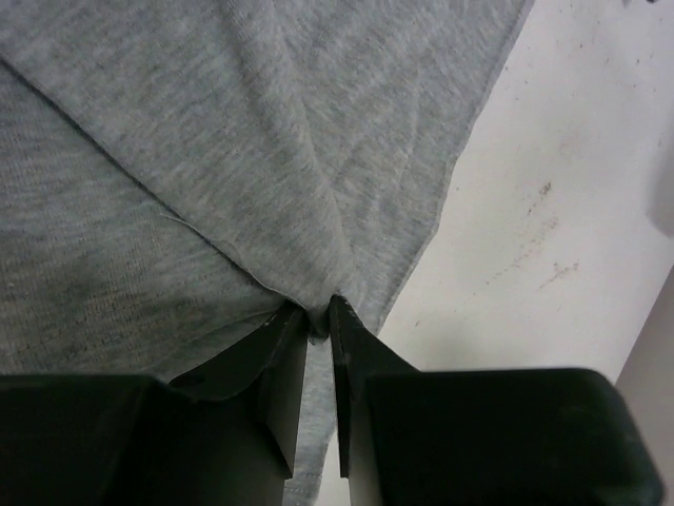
**Question:** distance camera the spot at pixel (35, 186)
Answer in centimeters.
**Answer:** 8.7

**Question:** Tell which is farther away: the spot at pixel (581, 357) or the spot at pixel (215, 61).
**Answer:** spot at pixel (581, 357)

**Question:** What is the direct line distance between the spot at pixel (531, 152) and the grey fabric located at (264, 138), in centimeters?
**Answer:** 16.4

**Question:** Estimate the distance from the camera to the grey fabric located at (264, 138). Answer in centimeters.
**Answer:** 11.5

**Question:** By what amount is the spot at pixel (646, 110) deeper than the spot at pixel (121, 129), in centimeters?
**Answer:** 19.7

**Question:** Tell me the distance from the viewpoint to the spot at pixel (415, 111). Answer in centimeters.
**Answer:** 15.7

**Question:** Less than 51cm from the camera: is that where the spot at pixel (531, 152) is?
**Answer:** yes

**Question:** The spot at pixel (646, 110) and the spot at pixel (415, 111): distance, in centimeters?
**Answer:** 24.0

